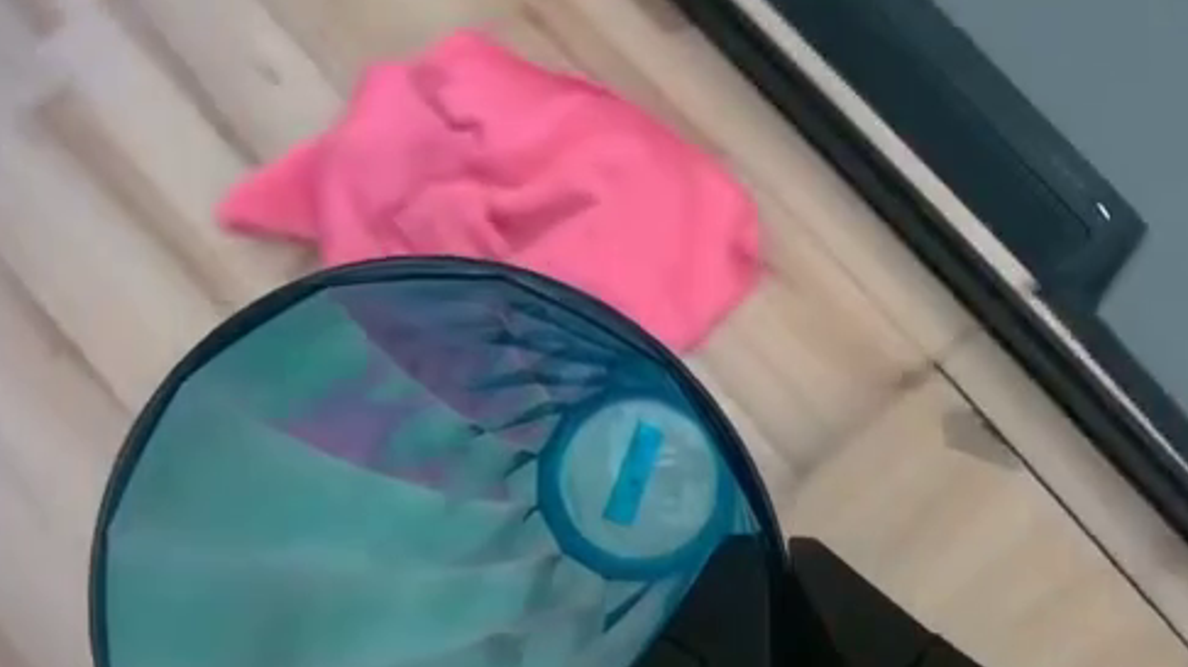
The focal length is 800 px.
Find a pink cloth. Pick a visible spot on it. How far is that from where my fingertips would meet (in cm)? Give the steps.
Where the fingertips would meet: at (789, 570), depth ≈ 10.9 cm
Pink cloth: at (487, 160), depth ≈ 44.2 cm
Forward = object depth − fingertip depth = 44.2 − 10.9 = 33.3 cm
Right of the fingertips ≈ -13.5 cm
Down from the fingertips ≈ -17.1 cm
Straight-line distance = √(forward² + right² + down²) = √(33.3² + (-13.5)² + (-17.1)²) = 39.8 cm
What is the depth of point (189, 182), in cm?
45.6
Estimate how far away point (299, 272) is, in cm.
45.0
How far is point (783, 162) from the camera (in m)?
0.45
